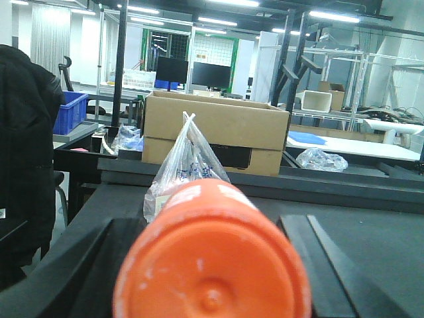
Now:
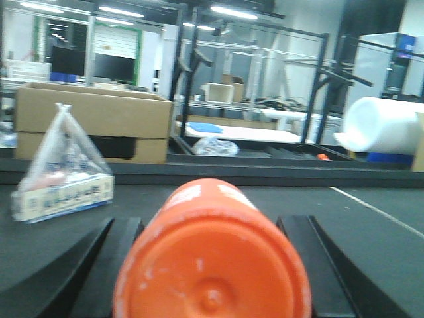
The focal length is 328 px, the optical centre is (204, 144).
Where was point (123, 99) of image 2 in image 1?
[240, 108]
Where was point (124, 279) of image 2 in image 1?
on the gripper
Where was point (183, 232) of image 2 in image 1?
moved
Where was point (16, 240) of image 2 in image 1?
hidden
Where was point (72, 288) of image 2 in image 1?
on the gripper
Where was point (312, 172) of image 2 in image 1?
out of view
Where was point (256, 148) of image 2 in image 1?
[364, 163]
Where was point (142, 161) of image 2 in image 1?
[256, 173]
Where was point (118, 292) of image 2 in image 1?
on the gripper
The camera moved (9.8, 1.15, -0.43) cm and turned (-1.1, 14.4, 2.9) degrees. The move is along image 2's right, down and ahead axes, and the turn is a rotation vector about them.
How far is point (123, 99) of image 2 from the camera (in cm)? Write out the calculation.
Match in image 1: (240, 108)
Lens distortion: small
Without the rotation = (240, 108) rotated by (1.1, -14.4, -2.9) degrees = (155, 102)
Disparity in x = 155 - 123 = 32 px
Pixels from centre = 155 - 204 = -49 px
Depth = (focal length × move right - pixels from centre × move ahead) / disparity = (328 × 9.8 - (-49) × (-0.43)) / 32 = (3214.4 - 21.07) / 32 = 3193.33 / 32 = 99.8 cm
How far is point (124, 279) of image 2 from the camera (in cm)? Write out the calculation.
Match in image 1: it moves with the camera, so can't triangulate
Estimated depth ≈ 7.9 cm
